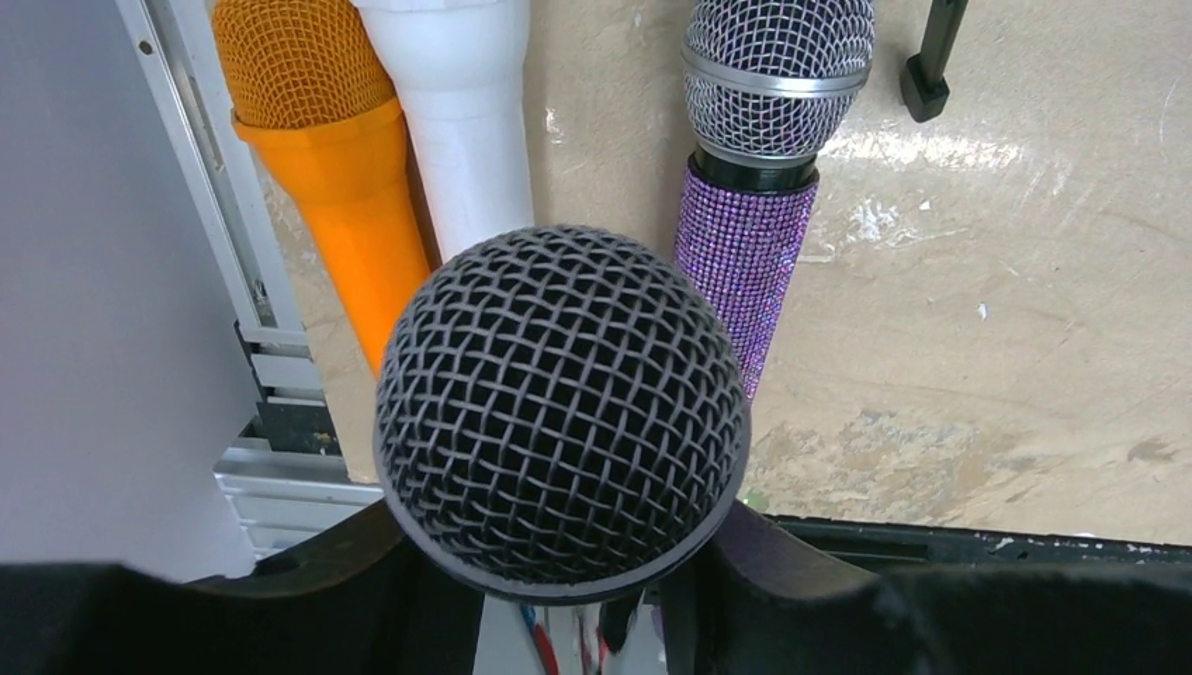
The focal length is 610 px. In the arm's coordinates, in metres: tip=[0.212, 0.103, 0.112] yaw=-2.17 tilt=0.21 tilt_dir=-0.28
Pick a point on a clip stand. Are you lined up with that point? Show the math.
Clip stand: pixel (925, 85)
Spot straight below the gripper: (601, 243)
Offset right in the image ≈ 0.094 m
Offset up in the image ≈ 0.066 m
Image right, in the arm's axes = (cos(yaw), sin(yaw)) = (cos(-2.17), sin(-2.17)) = (-0.564, -0.826)
Image up, in the arm's axes = (-sin(yaw), cos(yaw)) = (0.826, -0.564)
Move = offset right × image right + offset up × image up = 0.094 × (-0.564, -0.826) + 0.066 × (0.826, -0.564) = (0.002, -0.115) m
Goal = tip + move = (0.212, 0.103) + (0.002, -0.115) = (0.214, -0.012) m
Distance to move = √(0.002² + (-0.115)²) = 0.115 m
Lined up (within 0.02 m)? 0.115 ≥ 0.02, so no
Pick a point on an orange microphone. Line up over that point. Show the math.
Orange microphone: pixel (316, 108)
Spot straight below the gripper: (601, 243)
Offset right in the image ≈ -0.074 m
Offset up in the image ≈ 0.061 m
Image right, in the arm's axes = (cos(yaw), sin(yaw)) = (cos(-2.17), sin(-2.17)) = (-0.564, -0.826)
Image up, in the arm's axes = (-sin(yaw), cos(yaw)) = (0.826, -0.564)
Move = offset right × image right + offset up × image up = -0.074 × (-0.564, -0.826) + 0.061 × (0.826, -0.564) = (0.092, 0.027) m
Goal = tip + move = (0.212, 0.103) + (0.092, 0.027) = (0.304, 0.130) m
Distance to move = √(0.092² + 0.027²) = 0.096 m
Already lined up (within 0.02 m)? 0.096 ≥ 0.02, so no
